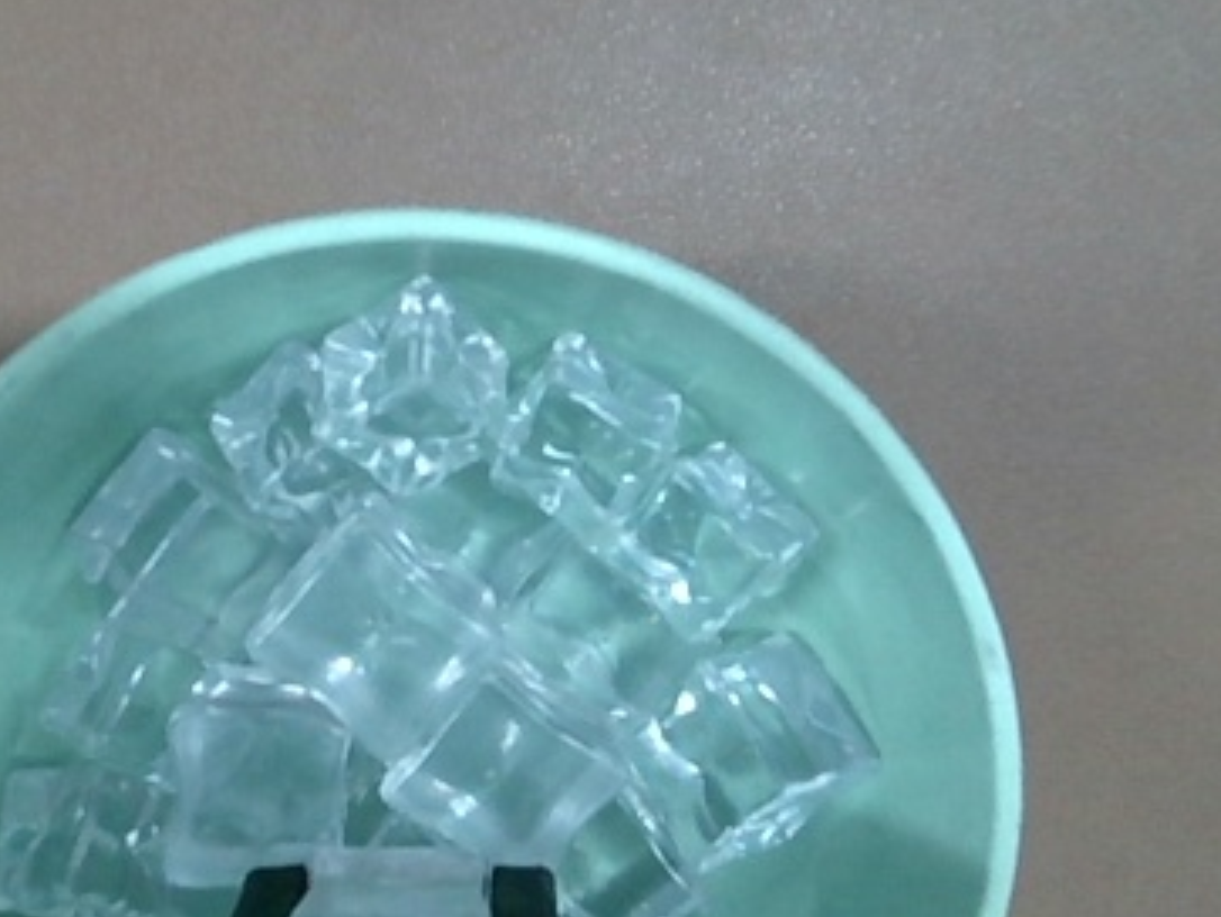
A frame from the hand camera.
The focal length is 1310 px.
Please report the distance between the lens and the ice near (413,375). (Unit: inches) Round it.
That's 6 inches.
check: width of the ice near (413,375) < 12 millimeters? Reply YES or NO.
NO
